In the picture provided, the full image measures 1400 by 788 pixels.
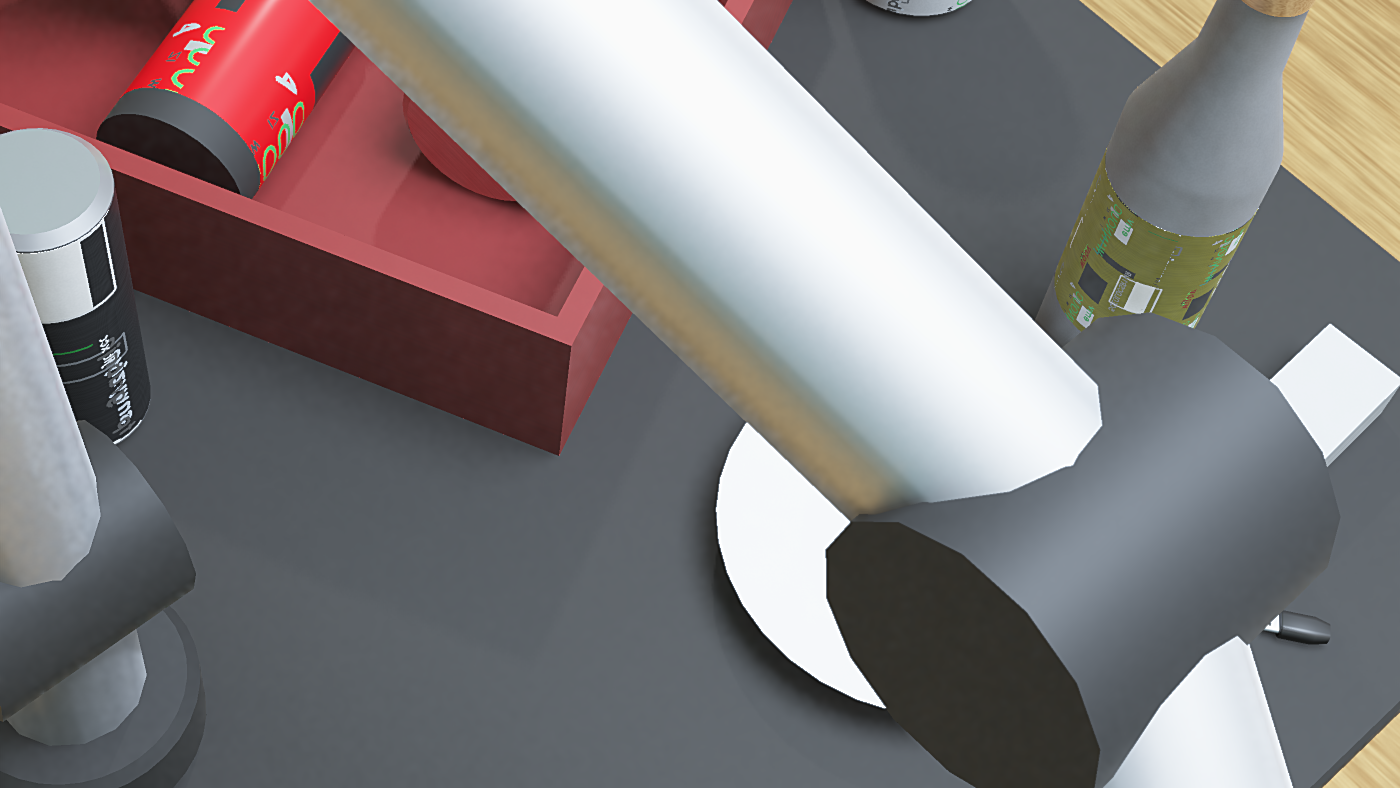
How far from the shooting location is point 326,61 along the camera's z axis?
2.862ft

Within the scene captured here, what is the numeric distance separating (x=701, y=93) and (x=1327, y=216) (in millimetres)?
657

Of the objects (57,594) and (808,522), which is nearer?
(57,594)

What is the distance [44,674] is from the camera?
63.3 cm

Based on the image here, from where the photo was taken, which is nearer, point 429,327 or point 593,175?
point 593,175

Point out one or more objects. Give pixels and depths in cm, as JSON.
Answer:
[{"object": "can", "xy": [77, 272], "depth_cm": 71.5}]

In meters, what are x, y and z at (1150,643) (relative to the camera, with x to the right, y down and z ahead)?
(0.076, 0.042, 0.360)

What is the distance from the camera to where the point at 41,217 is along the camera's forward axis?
2.297 ft

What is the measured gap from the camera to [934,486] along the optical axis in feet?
1.20

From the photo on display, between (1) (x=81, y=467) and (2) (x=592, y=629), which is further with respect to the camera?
(2) (x=592, y=629)

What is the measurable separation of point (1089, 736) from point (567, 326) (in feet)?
1.44

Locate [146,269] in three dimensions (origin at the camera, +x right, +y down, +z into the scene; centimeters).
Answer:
(-21.7, -4.9, 83.5)

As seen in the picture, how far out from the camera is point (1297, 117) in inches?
84.48

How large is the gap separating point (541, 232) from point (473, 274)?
3.6 centimetres

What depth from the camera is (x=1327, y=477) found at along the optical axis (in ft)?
1.26

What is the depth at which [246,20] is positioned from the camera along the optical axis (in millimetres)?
847

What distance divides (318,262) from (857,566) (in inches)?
17.49

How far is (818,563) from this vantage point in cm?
81.1
